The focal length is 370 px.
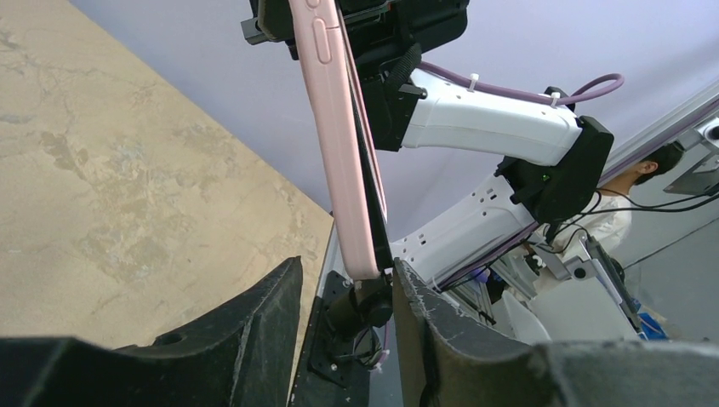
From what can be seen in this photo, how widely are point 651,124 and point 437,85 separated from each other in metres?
0.582

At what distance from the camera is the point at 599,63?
63.4 centimetres

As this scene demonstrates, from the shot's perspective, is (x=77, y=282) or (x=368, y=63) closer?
(x=368, y=63)

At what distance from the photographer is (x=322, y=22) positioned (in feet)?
0.344

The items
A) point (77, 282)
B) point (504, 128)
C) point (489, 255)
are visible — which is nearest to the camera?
point (504, 128)

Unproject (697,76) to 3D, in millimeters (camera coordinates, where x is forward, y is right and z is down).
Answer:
(624, 590, -222)

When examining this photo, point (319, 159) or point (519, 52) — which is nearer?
point (519, 52)

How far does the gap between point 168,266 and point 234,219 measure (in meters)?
0.147

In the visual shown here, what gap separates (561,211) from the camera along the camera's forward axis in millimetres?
407

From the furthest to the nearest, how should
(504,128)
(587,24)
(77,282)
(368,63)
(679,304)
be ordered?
(679,304), (587,24), (77,282), (504,128), (368,63)

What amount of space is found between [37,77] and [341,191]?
0.568m

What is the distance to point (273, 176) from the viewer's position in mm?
735

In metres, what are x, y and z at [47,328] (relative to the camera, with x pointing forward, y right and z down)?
(0.324, -0.277, 0.110)

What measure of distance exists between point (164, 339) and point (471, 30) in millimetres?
686

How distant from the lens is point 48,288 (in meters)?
0.343

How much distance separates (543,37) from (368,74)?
503 mm

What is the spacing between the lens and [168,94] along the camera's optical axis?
0.657 metres

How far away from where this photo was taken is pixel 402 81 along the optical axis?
0.947ft

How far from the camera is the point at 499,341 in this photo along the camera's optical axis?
70 millimetres

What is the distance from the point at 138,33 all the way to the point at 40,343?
803 mm

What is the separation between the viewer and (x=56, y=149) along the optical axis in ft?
1.433

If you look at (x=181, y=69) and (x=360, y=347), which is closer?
(x=360, y=347)

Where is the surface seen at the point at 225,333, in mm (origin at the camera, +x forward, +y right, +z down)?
(76, -28, 27)
